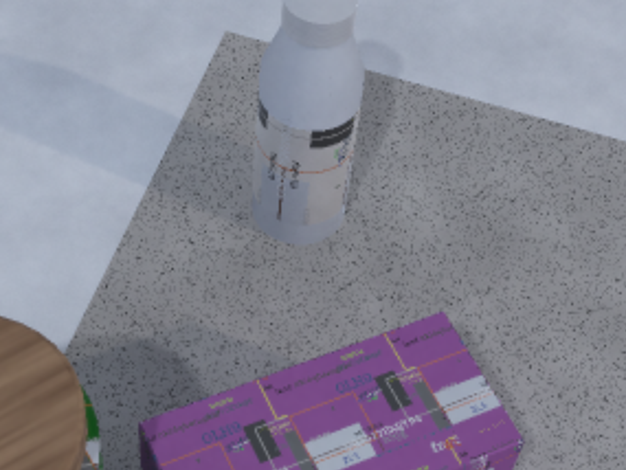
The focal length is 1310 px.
depth reading for pixel (396, 53) (inches) = 27.3
sensor-to-pixel (128, 420) distance (inches) = 21.7
pixel (396, 53) → pixel (36, 381) length (inches) = 14.3
